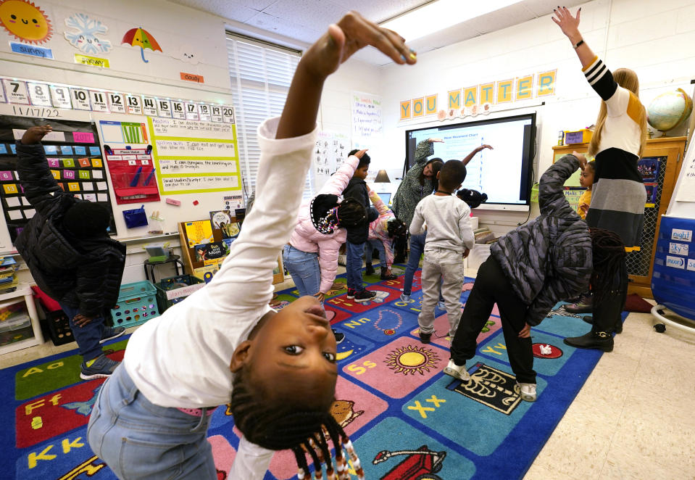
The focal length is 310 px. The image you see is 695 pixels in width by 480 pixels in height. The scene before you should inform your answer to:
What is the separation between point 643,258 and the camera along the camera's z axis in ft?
9.78

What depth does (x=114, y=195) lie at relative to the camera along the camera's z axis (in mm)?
2926

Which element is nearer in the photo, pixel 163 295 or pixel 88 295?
pixel 88 295

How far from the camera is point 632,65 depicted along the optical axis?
313cm

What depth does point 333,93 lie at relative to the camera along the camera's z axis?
15.1 feet

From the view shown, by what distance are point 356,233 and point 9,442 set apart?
8.46 ft

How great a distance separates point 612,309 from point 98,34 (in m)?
4.62

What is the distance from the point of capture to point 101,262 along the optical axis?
1.97 metres

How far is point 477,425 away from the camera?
157cm

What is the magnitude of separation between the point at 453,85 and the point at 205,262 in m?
3.97

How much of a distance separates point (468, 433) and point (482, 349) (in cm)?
85

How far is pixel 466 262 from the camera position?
4.06m

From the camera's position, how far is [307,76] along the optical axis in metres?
0.45

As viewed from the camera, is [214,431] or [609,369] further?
[609,369]

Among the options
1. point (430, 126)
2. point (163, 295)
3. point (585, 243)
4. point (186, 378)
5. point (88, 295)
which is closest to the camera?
point (186, 378)

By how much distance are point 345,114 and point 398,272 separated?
2543 mm

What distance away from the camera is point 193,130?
10.9 feet

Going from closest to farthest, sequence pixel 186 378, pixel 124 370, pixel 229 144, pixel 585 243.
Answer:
pixel 186 378 → pixel 124 370 → pixel 585 243 → pixel 229 144

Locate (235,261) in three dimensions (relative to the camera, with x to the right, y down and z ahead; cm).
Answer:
(-21, 4, 58)

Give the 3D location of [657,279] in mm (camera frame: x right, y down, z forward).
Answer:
(2467, 314, 2502)

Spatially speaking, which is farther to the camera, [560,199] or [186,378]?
[560,199]

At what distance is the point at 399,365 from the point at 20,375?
103 inches

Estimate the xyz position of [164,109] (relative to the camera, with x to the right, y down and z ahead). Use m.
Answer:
(-1.81, -1.29, 3.11)
